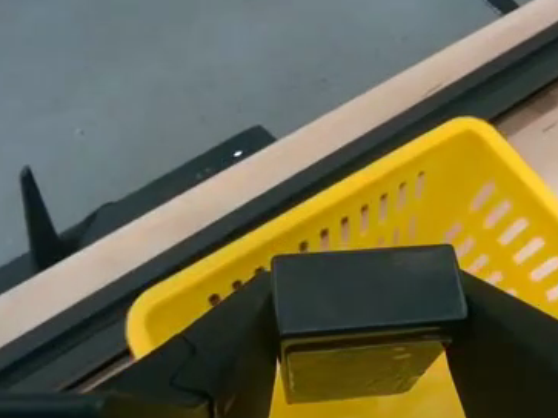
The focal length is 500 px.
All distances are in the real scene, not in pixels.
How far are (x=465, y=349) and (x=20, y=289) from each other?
155 mm

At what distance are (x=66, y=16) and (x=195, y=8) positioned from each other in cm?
39.8

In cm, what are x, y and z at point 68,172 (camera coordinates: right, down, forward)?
(-53.1, -9.2, 130.6)

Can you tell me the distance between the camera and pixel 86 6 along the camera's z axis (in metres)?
1.581

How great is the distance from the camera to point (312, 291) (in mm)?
90

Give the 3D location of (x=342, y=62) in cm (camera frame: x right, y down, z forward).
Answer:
(18.3, -42.2, 141.9)

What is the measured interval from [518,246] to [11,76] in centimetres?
161.7

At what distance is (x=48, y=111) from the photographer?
1400 mm

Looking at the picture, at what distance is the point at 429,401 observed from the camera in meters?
0.162

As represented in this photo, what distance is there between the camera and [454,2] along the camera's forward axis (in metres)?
1.508

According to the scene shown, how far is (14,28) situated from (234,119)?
77.1 centimetres

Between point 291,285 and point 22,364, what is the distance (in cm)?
11.0

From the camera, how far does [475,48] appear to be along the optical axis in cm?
21.8

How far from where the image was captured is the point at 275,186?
0.183 metres

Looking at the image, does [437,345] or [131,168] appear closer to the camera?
[437,345]

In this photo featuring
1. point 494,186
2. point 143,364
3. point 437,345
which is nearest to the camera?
point 143,364

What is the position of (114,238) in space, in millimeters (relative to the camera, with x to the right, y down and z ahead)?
(-61, 11, 191)

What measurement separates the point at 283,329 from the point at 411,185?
77 millimetres

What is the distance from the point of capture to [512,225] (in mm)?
143

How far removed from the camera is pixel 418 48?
1.431 metres

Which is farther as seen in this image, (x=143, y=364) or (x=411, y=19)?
(x=411, y=19)

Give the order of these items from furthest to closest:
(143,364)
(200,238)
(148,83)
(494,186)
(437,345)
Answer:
(148,83) > (200,238) > (494,186) > (437,345) > (143,364)

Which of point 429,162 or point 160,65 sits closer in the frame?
point 429,162
